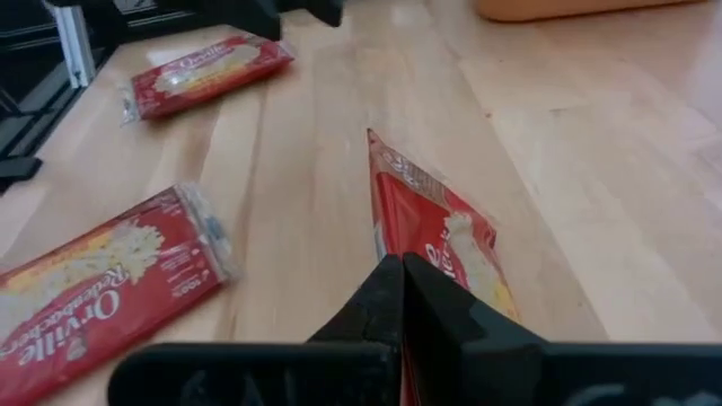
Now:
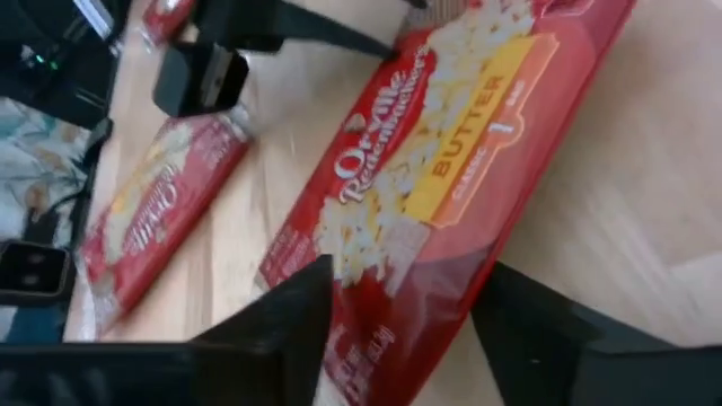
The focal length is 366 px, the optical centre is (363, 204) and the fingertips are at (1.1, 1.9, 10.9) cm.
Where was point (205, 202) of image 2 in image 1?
[157, 327]
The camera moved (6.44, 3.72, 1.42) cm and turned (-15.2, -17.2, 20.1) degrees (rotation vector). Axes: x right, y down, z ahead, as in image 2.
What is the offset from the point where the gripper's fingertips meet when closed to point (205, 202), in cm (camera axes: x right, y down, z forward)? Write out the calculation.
Match in image 1: (157, 327)
Lens distortion: small
Without the rotation = (157, 327) rotated by (15.2, 17.2, -20.1) degrees = (320, 256)
Disparity in x = 320 - 205 = 115 px
Pixels from centre = 320 - 363 = -43 px
Depth = (focal length * move right - pixels from centre * move ahead) / disparity = (366 * 6.44 - (-43) * 1.42) / 115 = (2357.04 - (-61.06)) / 115 = 2418.1 / 115 = 21.0 cm
Right of the camera = (x - centre x) * depth / focal length = (205 - 363) * 21.0 / 366 = -9.1 cm
Down from the camera = (y - centre y) * depth / focal length = (202 - 204) * 21.0 / 366 = -0.1 cm
From the fingertips = (right, down, depth) - fingertips = (-9.1, -0.1, 21.0) - (1.1, 1.9, 10.9) = (-10.2, -2.0, 10.1) cm
Between the fingers? no
